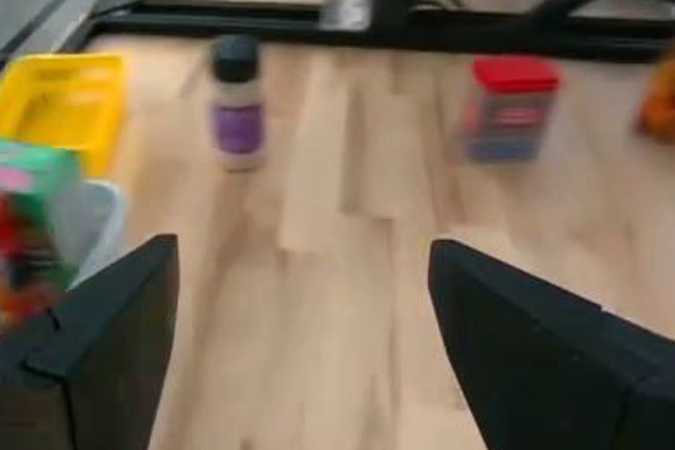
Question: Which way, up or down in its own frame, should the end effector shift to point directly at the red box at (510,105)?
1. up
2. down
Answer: 2

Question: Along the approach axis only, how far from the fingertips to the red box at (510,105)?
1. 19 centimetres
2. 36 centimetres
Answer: 2

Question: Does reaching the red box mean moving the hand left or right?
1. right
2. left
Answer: 1

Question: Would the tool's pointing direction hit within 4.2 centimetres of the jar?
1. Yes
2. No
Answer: 2

